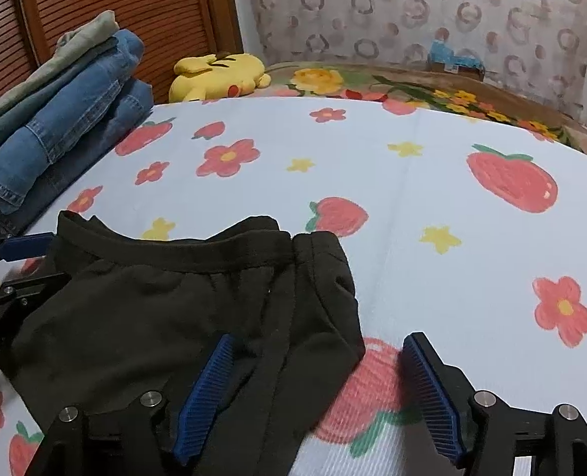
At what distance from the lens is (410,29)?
1476mm

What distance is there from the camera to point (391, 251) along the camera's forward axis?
6.64 inches

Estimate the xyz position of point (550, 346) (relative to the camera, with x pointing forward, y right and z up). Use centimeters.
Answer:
(10.9, 11.9, -5.0)

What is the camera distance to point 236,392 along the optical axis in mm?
108

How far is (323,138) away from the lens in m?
0.280

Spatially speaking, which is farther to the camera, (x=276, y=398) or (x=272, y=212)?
(x=272, y=212)

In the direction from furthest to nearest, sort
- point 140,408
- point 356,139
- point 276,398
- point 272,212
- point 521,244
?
point 356,139 > point 272,212 > point 521,244 > point 276,398 > point 140,408

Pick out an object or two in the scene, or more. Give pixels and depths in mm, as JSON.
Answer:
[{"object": "yellow plush toy", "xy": [220, 73], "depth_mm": 934}]

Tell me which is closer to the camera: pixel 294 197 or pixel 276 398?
pixel 276 398

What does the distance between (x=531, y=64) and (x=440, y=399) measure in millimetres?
2000

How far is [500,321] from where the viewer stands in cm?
12.6

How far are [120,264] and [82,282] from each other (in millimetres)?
28

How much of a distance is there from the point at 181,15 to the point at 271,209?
1.199m

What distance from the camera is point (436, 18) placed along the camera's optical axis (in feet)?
4.463

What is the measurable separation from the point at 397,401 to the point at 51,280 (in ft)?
0.680

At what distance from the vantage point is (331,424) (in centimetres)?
10.7

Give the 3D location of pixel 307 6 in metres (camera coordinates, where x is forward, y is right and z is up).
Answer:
(1.630, 0.053, 1.439)

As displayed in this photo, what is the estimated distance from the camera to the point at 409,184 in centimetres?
21.4
